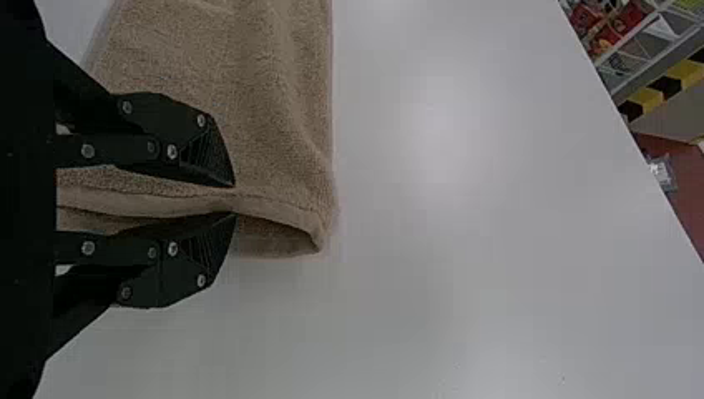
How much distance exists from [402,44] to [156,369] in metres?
0.343

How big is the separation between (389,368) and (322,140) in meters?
0.162

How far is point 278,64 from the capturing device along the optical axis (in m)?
0.276

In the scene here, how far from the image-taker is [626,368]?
277 mm

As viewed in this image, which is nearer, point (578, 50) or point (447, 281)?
point (447, 281)

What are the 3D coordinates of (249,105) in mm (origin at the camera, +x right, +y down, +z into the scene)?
(-78, -67, 261)

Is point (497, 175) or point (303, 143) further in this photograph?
point (497, 175)

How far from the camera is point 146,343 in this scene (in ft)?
0.589

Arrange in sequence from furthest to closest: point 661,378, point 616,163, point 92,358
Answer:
point 616,163, point 661,378, point 92,358

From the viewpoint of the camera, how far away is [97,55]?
0.239 metres

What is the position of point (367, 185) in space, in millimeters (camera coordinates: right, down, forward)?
(8, -9, 272)

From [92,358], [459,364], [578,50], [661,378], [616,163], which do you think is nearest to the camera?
[92,358]

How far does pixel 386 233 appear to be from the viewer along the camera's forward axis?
25.8cm

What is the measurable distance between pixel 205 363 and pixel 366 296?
98mm

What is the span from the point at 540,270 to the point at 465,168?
4.08 inches

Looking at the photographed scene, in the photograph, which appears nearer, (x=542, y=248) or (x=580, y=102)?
(x=542, y=248)

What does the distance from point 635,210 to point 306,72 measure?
14.33 inches

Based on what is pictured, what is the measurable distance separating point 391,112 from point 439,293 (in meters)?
0.159

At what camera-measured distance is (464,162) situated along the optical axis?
32.0 cm

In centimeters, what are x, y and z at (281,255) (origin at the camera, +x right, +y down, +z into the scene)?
(-4.7, 3.6, 22.4)

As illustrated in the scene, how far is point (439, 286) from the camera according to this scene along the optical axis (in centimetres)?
25.3

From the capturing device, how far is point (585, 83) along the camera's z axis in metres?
0.468

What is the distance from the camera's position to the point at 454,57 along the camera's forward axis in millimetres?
391
